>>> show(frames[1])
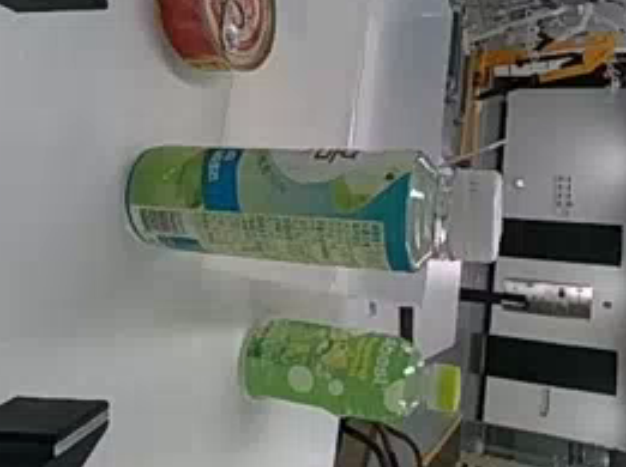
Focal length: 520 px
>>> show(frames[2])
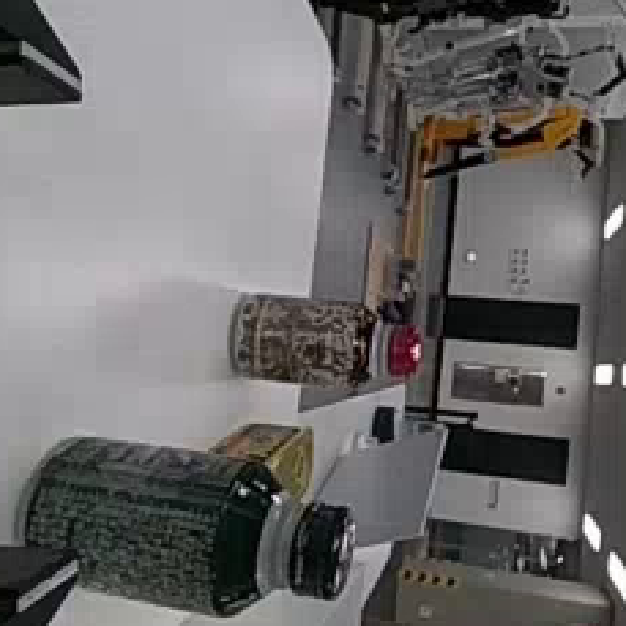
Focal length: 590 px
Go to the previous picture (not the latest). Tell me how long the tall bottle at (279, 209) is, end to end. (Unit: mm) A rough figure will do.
187
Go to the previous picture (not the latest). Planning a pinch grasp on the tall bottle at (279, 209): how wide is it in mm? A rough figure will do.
54
